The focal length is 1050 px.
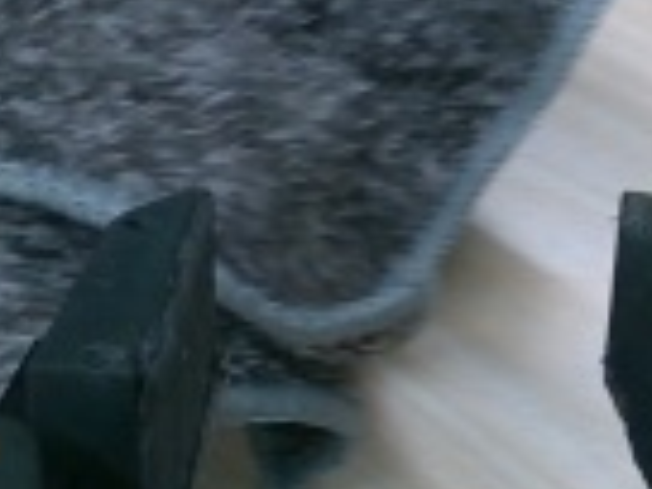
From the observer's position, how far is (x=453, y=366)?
6.83 inches

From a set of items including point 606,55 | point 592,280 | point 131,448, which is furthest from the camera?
point 606,55

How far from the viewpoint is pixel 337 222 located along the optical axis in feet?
0.508

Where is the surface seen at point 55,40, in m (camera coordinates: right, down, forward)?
(-0.042, -0.032, 0.160)

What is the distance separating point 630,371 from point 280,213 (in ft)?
0.209

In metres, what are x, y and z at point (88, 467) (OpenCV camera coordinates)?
(-0.017, 0.016, 0.074)

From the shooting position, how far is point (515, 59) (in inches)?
6.22

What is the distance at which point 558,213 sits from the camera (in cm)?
18.6

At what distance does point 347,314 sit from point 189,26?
0.051 metres

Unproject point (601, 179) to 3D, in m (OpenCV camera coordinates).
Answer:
(0.050, -0.012, 0.189)

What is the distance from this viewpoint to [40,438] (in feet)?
0.240

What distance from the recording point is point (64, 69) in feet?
0.519

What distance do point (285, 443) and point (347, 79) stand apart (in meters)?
0.059

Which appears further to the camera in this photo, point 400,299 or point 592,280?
point 592,280

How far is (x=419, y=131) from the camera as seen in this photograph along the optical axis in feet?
0.521

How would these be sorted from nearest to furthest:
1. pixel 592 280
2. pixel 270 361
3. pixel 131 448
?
pixel 131 448 < pixel 270 361 < pixel 592 280

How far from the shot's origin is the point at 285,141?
0.153 metres

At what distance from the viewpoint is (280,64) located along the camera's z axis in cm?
15.8

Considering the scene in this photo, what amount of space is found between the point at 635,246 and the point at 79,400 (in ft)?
0.172

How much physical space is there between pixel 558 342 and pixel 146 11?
0.282ft

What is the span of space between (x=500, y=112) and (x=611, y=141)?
0.042 m

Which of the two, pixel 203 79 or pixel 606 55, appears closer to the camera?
pixel 203 79

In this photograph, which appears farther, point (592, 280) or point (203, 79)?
point (592, 280)
